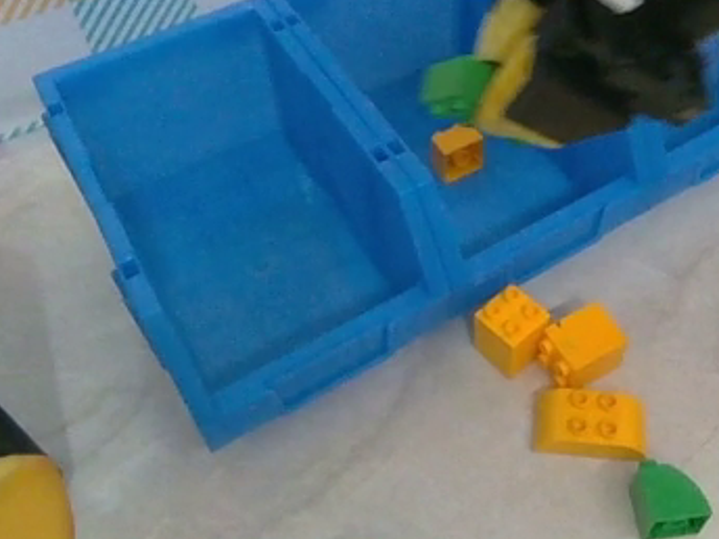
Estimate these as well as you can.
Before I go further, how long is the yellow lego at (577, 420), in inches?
2.4
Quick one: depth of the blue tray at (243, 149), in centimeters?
60.0
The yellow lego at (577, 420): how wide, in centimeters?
3.5
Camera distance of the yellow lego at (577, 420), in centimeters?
45.3
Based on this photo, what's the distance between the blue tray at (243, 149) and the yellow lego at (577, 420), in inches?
12.3
